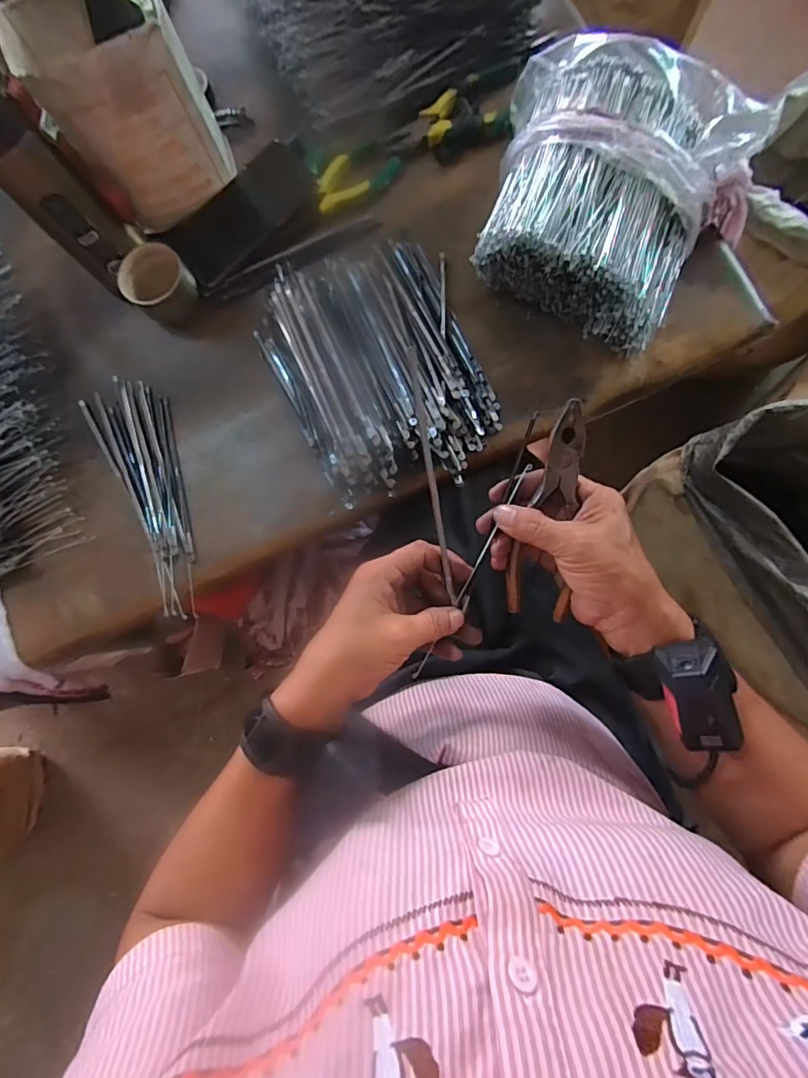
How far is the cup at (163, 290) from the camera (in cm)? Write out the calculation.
Edge pixels: (124, 257), (197, 310)
Actual span ≈ 8.9 cm
Apparent span = √((197 − 124)² + (310 − 257)²) = 90 px
Focal length ≈ 480 px
Depth = focal length × actual span / apparent span = 480 × 8.9 / 90 = 47.5 cm
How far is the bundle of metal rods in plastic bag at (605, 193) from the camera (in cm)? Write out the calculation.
Edge pixels: (674, 48), (538, 309)
Actual span ≈ 26.1 cm
Apparent span = √((674 − 538)² + (309 − 48)²) = 294 px
Depth = focal length × actual span / apparent span = 480 × 26.1 / 294 = 42.6 cm
